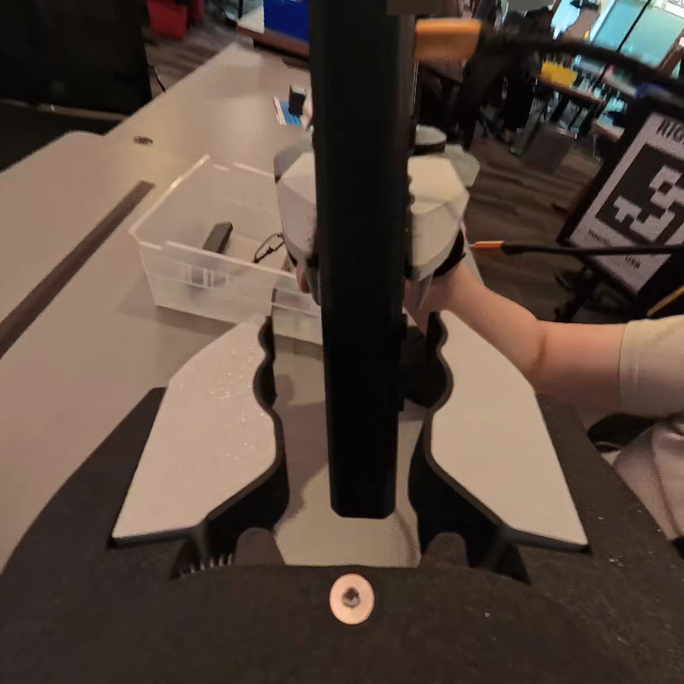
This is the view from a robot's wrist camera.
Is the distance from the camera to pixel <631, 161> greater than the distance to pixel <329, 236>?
Yep
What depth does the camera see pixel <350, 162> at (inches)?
3.5 inches
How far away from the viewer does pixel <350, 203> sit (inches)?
3.7 inches
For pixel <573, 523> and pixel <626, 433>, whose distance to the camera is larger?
Pixel <626, 433>
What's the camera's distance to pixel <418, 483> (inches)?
2.9 inches
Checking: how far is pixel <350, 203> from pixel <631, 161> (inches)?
34.5 inches
